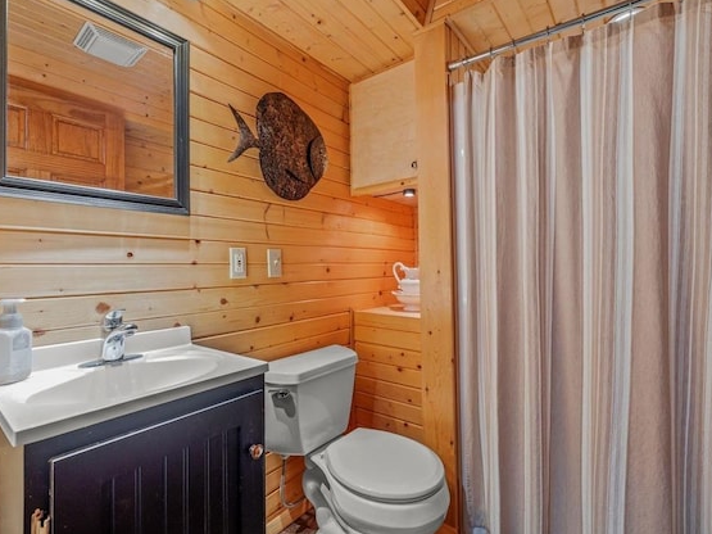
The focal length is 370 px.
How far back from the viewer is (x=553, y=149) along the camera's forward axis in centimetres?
129

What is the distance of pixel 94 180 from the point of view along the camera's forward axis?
1.10 metres

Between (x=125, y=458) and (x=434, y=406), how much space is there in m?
1.15

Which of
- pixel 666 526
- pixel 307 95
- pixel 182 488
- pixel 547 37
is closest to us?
pixel 182 488

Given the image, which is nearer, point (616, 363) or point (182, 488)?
point (182, 488)

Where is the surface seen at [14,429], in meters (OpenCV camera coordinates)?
(-0.57, 0.27, 0.61)

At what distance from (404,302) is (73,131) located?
1.53 metres

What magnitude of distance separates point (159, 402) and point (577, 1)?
1.90 metres

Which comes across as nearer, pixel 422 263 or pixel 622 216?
pixel 622 216

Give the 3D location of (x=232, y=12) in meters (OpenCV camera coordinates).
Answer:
(-0.49, -1.02, 1.48)

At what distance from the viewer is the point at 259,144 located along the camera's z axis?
61.7 inches

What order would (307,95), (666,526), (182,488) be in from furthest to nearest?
(307,95)
(666,526)
(182,488)

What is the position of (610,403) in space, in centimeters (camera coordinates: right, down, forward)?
(79, 42, 117)

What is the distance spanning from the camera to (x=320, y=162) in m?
1.84

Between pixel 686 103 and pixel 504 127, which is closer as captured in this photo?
pixel 686 103

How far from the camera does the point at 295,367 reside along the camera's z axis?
1469 mm

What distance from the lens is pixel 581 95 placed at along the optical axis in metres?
1.25

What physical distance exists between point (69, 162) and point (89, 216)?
0.16 m

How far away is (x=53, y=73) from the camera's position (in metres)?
1.03

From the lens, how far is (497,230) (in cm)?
139

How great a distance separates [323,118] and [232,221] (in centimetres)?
79

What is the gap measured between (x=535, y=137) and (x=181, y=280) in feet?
4.42

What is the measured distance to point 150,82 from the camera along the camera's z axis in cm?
124
